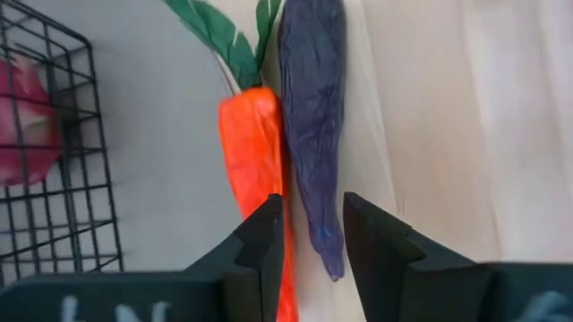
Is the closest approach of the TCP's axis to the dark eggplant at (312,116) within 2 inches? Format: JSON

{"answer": true}

